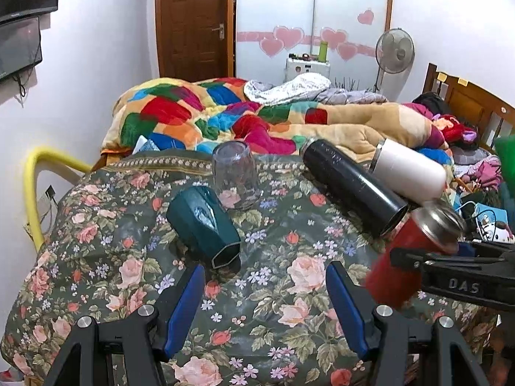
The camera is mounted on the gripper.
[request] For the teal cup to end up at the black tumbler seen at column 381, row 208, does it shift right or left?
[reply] right
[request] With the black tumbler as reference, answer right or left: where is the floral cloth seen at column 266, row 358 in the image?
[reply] left
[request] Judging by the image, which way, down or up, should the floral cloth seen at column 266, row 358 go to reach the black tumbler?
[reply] up
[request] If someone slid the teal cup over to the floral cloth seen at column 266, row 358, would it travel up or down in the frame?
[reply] down
